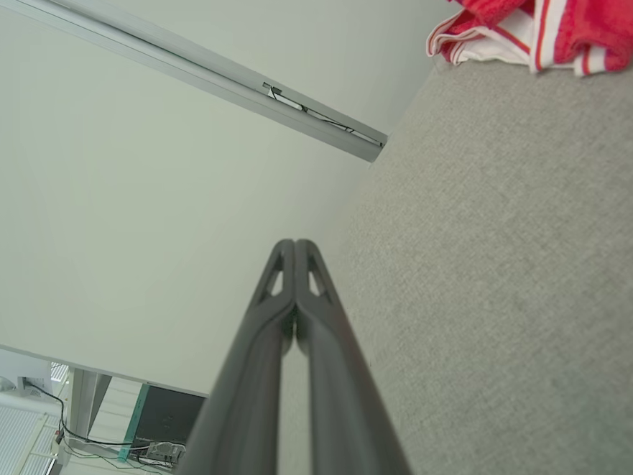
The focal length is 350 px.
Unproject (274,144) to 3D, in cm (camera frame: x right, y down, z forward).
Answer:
(-8.3, -18.6, 68.9)

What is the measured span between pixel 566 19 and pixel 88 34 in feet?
2.212

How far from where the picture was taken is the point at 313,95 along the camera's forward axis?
641mm

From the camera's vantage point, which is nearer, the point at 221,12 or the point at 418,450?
the point at 418,450

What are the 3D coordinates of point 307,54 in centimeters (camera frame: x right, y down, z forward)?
(-1.5, -31.7, 59.7)

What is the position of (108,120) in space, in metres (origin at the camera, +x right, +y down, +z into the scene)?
(-0.395, -0.223, 0.638)

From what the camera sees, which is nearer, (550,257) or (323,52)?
(550,257)

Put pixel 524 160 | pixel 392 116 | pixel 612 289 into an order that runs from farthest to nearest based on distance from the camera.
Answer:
pixel 392 116, pixel 524 160, pixel 612 289

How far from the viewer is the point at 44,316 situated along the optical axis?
950 millimetres

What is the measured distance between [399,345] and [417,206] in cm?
10.6

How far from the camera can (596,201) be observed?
0.154 metres

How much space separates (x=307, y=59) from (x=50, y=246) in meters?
0.736

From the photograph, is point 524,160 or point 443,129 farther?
point 443,129

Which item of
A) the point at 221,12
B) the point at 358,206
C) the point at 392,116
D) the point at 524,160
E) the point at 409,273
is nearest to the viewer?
the point at 524,160

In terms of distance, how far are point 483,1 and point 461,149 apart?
9.0cm

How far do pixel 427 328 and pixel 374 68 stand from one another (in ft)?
1.754

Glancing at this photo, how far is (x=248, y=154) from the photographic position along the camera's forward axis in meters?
0.698

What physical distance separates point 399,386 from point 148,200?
2.265 ft

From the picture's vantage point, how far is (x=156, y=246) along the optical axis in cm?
82.2

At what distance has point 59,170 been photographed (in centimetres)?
69.1

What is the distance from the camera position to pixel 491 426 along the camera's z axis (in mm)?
165

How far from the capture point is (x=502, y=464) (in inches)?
6.12

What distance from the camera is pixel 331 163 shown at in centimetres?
72.3
